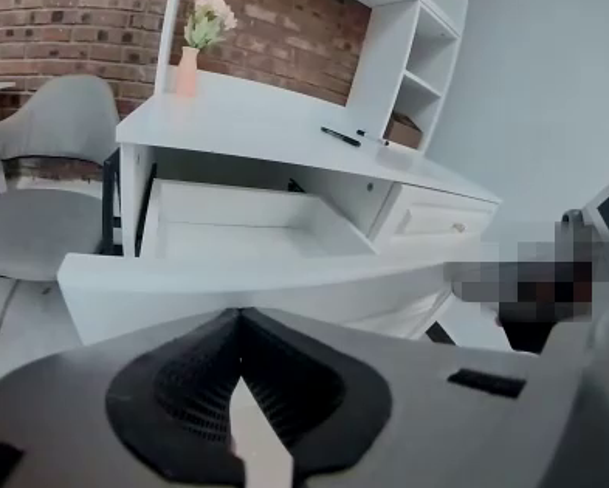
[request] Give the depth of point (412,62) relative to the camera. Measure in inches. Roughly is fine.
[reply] roughly 33 in
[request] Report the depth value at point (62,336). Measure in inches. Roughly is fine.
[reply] roughly 21 in
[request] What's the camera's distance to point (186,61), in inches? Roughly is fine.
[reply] roughly 17 in
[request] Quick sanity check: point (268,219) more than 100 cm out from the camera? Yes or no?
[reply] no
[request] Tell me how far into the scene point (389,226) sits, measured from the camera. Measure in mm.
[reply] roughly 431 mm
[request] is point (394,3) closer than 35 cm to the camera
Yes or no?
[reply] no
